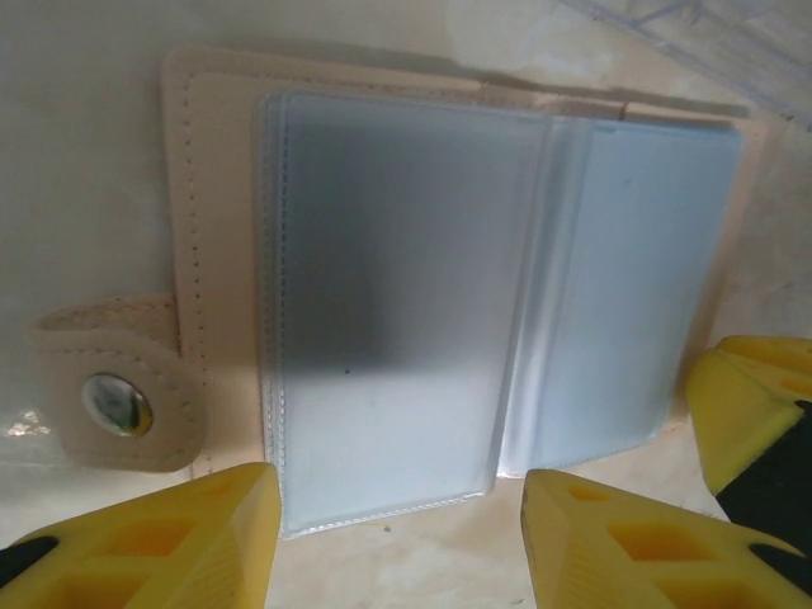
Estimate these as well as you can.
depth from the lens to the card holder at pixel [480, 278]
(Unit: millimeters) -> 113 mm.
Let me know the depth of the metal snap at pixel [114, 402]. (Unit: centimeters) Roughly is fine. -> 9 cm.
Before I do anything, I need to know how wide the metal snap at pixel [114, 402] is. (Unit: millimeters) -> 13 mm.
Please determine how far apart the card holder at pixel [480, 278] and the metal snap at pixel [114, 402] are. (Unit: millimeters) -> 77 mm.
